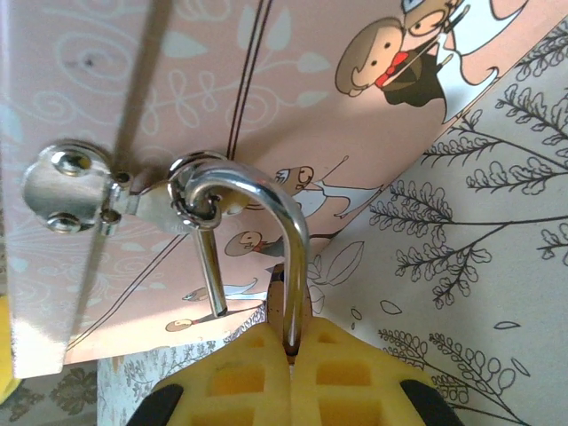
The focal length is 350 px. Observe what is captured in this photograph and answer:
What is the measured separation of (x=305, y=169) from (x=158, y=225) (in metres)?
0.035

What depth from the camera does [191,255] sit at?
0.307 feet

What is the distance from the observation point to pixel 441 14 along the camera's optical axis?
0.061 meters

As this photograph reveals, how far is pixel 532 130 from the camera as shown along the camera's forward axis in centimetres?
7.0

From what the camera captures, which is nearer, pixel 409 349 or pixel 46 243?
pixel 46 243

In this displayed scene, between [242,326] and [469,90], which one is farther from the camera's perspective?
[242,326]

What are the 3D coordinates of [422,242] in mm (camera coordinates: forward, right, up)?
(88, 35, -8)

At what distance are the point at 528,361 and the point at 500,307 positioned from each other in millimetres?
11

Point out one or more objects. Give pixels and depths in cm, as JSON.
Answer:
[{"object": "small steel-shackled padlock", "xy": [299, 235], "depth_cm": 6.7}, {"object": "pink picture tin", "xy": [115, 71], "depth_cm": 4.8}]

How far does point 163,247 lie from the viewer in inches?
3.41

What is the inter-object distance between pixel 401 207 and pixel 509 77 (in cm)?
3.8

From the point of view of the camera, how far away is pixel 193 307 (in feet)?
0.409

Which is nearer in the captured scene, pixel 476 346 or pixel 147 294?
pixel 476 346

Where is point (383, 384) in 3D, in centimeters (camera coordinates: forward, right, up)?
(6.2, 1.8, -3.1)

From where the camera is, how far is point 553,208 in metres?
0.066

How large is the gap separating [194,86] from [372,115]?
3.8cm

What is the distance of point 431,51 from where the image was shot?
0.218 ft

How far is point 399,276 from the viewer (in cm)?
9.3
